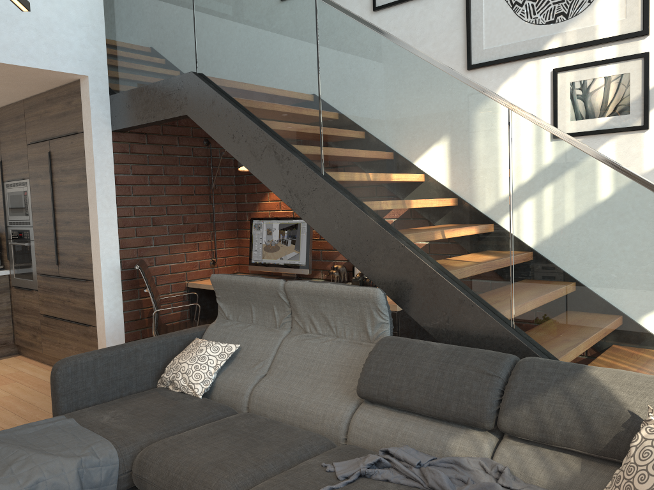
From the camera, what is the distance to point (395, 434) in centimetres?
230

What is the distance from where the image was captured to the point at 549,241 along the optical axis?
2305mm

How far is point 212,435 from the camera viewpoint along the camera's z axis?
244 centimetres

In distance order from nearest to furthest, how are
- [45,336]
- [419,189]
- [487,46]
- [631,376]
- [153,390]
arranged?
[631,376] → [419,189] → [153,390] → [487,46] → [45,336]

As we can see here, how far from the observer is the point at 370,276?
9.36 ft

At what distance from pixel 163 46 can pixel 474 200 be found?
256 cm

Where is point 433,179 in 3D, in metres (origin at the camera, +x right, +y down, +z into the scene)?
(0.50, -0.30, 2.63)

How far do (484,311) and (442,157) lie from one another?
716 mm

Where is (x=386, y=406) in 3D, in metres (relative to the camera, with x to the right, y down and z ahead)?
(0.26, 0.69, 2.43)

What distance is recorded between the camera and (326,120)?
3.02 meters

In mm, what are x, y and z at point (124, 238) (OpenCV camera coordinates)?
(-1598, -48, 4477)

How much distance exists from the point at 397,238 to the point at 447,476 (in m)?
1.17

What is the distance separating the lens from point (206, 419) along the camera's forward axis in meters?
2.70

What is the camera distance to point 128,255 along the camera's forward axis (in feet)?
14.7

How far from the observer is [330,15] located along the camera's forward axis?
294 centimetres

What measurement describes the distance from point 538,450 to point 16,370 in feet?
15.3

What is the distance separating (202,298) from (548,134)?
352 centimetres

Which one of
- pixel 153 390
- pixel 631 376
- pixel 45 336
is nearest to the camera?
pixel 631 376

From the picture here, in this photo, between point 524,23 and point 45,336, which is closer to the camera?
point 524,23

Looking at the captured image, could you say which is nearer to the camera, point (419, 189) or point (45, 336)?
point (419, 189)

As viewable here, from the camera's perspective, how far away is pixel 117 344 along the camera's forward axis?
4435mm

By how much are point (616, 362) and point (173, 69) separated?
3196 millimetres

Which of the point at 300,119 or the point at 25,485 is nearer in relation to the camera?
the point at 25,485
